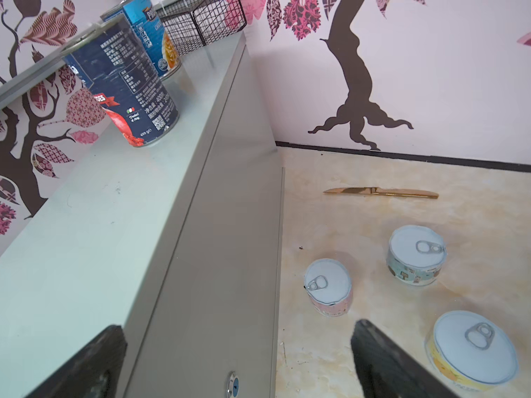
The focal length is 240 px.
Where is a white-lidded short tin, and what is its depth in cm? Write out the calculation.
Position in the image: (327, 282)
Edge pixels: (309, 296), (350, 277)
Span in the image = sqrt((350 - 309)^2 + (296 - 277)^2) = 45 px
Physical span ≈ 7.2 cm
Depth = focal length * physical span / span in the image = 240 * 7.2 / 45 = 38.4 cm
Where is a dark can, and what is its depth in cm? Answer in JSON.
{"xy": [107, 59], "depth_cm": 22.4}
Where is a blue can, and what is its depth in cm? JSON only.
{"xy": [145, 22], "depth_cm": 37.6}
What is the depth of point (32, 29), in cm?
55.4
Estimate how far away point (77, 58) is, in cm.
21.7
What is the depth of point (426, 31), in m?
0.42
